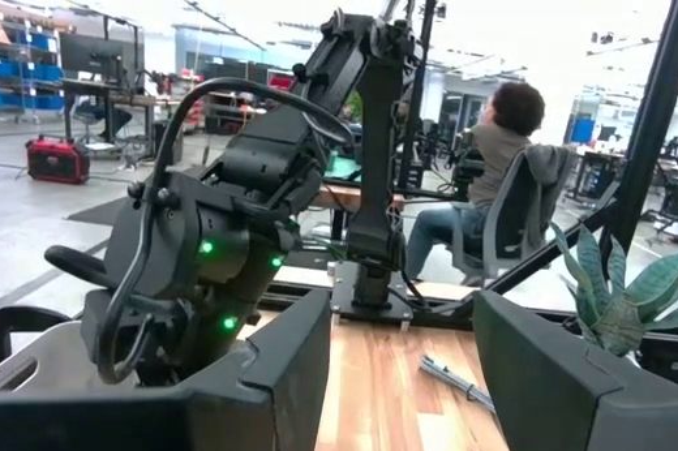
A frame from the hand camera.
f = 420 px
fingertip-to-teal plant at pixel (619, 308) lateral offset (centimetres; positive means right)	24.7
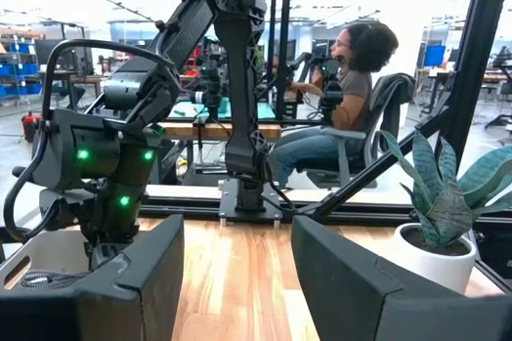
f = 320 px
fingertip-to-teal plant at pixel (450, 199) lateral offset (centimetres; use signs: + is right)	28.0
